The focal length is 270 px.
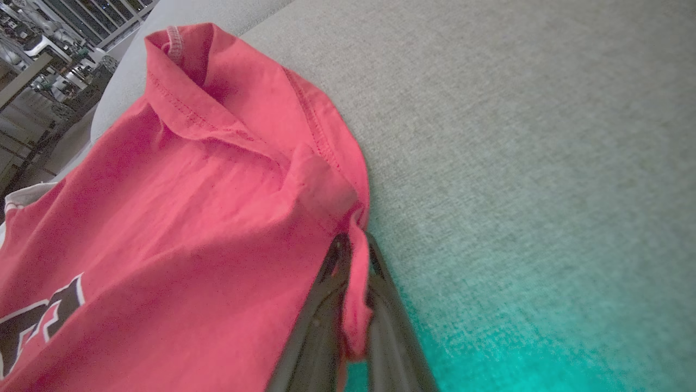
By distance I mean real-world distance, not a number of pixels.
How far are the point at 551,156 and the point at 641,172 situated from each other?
0.97 inches

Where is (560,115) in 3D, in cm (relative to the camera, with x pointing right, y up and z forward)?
(7.6, 3.7, 9.3)

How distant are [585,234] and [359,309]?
2.73 inches

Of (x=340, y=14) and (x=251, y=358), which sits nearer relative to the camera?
(x=251, y=358)

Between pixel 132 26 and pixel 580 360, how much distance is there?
14.246ft

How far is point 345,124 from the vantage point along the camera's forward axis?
0.12 m

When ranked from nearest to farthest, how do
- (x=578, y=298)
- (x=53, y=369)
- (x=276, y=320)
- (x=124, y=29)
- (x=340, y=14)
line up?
(x=578, y=298)
(x=276, y=320)
(x=53, y=369)
(x=340, y=14)
(x=124, y=29)

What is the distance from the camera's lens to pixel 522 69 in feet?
0.35

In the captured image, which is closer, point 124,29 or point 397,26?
point 397,26

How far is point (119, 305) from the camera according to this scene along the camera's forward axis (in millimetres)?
110

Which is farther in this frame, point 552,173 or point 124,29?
point 124,29

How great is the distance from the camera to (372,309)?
2.82 inches

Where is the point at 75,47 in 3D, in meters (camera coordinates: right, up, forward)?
(-2.191, 1.370, 2.018)

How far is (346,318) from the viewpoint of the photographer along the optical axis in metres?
0.07

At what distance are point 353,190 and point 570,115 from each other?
81 millimetres

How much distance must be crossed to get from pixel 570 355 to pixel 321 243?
7.9cm

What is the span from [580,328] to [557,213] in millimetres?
33

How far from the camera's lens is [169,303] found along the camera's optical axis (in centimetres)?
10.8

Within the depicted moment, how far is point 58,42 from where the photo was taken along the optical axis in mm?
1922

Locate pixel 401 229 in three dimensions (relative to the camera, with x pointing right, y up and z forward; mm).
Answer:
(19, -4, 95)

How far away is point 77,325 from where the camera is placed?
0.11 meters

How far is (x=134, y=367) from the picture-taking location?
107 mm

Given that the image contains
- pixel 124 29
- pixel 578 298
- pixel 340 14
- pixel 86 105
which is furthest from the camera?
pixel 124 29
